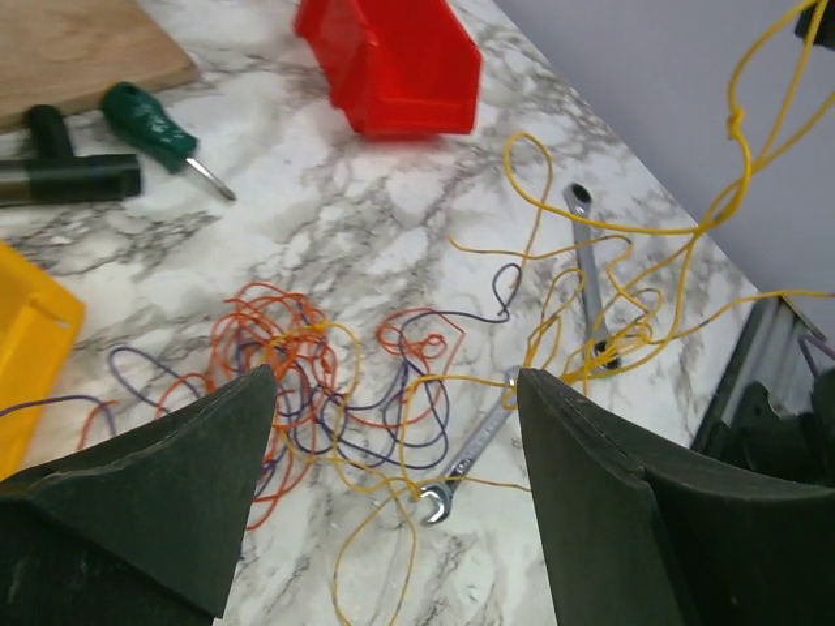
In camera directions, the open-end wrench at (x=439, y=492) must be moved to the yellow bin at (x=42, y=316) by 0.18 m to the left, 0.11 m up and 0.09 m back.
Compared with the jaws, the screwdriver at (x=135, y=114) is further to the left in the image.
Horizontal side of the fingertips where the wooden board at (x=65, y=48) appears: left
the yellow bin at (x=42, y=316) is the destination; in depth from the camera, the wooden board at (x=65, y=48) goes closer
Toward the wooden board at (x=65, y=48), the open-end wrench at (x=439, y=492) must move in the image in this vertical direction: up.
